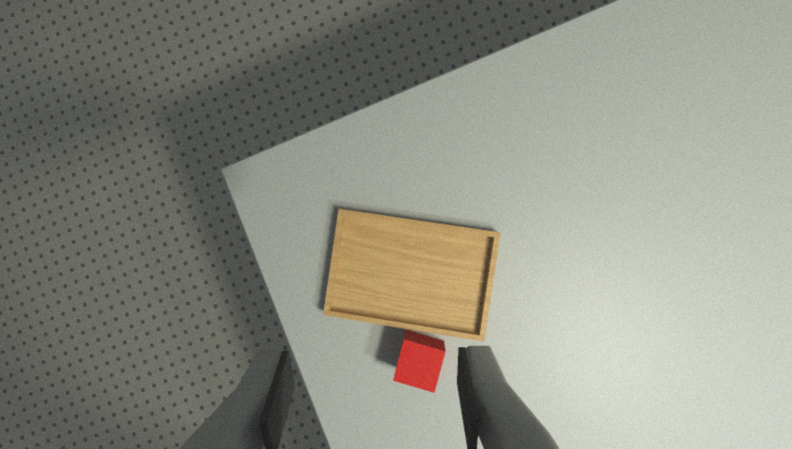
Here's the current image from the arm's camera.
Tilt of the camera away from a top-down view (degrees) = 4 deg
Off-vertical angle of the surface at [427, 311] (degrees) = 90 deg
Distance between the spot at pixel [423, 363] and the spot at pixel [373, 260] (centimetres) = 11.4 cm
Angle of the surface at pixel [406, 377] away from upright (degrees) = 90 deg
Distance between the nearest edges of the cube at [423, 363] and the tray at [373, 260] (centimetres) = 0.4 cm
